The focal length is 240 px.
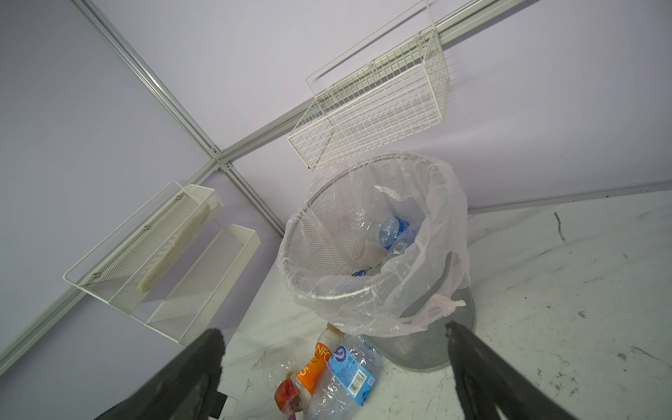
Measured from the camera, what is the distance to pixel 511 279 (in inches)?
17.18

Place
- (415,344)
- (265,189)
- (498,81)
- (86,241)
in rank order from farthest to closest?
(265,189), (86,241), (498,81), (415,344)

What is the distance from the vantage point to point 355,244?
19.27 inches

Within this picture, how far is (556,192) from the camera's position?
1.671 ft

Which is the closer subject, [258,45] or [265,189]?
[258,45]

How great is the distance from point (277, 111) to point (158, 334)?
0.66 m

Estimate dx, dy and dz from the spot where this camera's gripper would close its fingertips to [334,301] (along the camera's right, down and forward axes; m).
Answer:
(0.004, 0.052, 0.168)

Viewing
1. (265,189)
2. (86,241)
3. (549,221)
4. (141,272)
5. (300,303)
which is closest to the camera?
(300,303)

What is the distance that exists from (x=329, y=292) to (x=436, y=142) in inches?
16.66

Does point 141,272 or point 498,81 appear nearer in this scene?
point 498,81

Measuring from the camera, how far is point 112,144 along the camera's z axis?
63.2cm

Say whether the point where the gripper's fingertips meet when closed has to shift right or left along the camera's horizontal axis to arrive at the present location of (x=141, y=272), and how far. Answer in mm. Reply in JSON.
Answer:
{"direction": "left", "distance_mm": 420}

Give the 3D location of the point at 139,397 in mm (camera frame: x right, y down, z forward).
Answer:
(-51, 48, 62)

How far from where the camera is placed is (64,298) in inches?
20.25

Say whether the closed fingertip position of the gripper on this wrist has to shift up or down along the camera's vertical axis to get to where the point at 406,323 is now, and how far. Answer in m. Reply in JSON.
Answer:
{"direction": "down", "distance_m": 0.080}

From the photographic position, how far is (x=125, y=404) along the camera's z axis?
0.06 m

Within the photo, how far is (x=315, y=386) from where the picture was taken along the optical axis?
44.3 cm

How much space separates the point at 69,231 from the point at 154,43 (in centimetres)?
49.2

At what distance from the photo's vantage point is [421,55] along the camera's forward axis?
415 millimetres

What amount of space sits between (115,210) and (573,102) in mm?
1021

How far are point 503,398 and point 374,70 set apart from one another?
19.37 inches

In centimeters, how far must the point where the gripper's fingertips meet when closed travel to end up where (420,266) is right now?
15.3

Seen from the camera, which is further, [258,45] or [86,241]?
[86,241]

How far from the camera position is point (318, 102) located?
540 mm

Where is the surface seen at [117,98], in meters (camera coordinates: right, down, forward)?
(-0.597, -0.271, 0.653)

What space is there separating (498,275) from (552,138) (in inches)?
10.48

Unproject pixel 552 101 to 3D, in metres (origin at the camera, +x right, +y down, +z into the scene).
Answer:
(0.385, -0.166, 0.412)
